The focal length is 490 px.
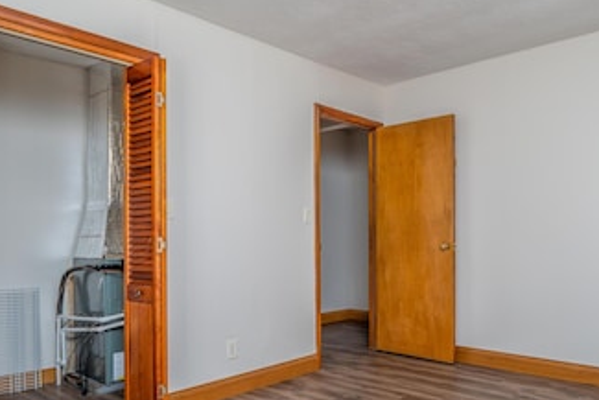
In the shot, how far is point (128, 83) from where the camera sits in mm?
3026

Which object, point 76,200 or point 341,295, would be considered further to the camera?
point 341,295

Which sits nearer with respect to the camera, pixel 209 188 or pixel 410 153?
pixel 209 188

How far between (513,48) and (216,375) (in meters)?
3.27

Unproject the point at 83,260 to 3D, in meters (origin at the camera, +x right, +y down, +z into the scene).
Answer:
(-1.63, 0.48, 3.90)

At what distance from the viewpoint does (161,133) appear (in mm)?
2764

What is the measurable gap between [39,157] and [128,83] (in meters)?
1.39

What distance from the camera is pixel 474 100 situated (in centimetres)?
410

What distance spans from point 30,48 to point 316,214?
2381mm

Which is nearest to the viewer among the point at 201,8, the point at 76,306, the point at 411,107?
the point at 201,8

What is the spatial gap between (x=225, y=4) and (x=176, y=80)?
0.56 m

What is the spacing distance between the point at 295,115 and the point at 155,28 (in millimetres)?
1219

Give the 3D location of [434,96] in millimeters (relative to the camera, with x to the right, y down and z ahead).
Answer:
(1234, -919, 4395)

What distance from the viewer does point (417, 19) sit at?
3269mm

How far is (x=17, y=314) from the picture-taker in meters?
3.66

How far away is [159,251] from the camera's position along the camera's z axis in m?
2.72

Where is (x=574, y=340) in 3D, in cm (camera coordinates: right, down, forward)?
(203, 103, 336)

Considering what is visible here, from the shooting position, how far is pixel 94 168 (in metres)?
4.09

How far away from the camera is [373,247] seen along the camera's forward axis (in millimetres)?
4595

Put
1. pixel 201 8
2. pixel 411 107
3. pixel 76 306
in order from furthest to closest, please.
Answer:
pixel 411 107, pixel 76 306, pixel 201 8

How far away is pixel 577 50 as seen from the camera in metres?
3.52

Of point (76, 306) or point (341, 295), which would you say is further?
point (341, 295)

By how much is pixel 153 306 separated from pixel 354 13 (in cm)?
217
